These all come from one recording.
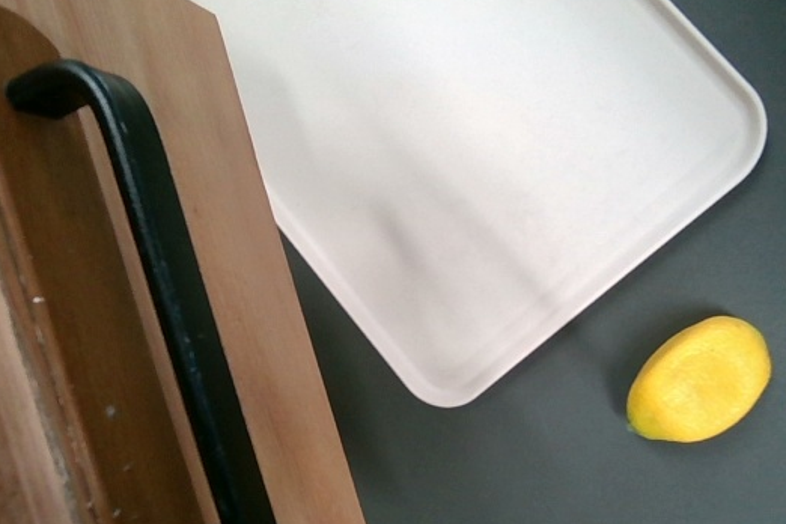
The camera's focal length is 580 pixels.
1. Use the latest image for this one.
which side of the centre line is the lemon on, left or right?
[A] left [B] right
[B] right
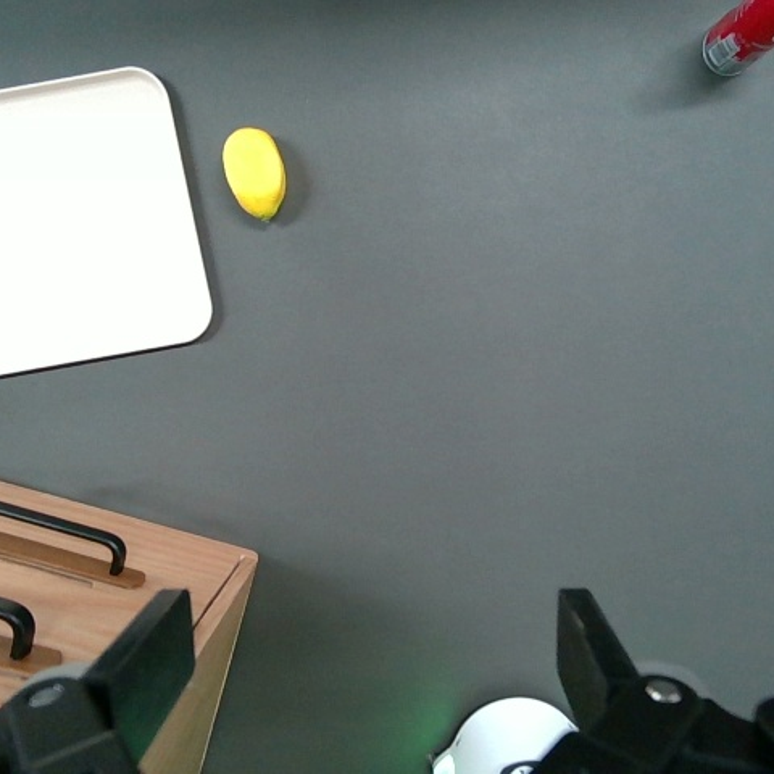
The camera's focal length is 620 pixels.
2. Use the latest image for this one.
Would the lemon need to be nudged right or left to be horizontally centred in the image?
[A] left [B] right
[B] right
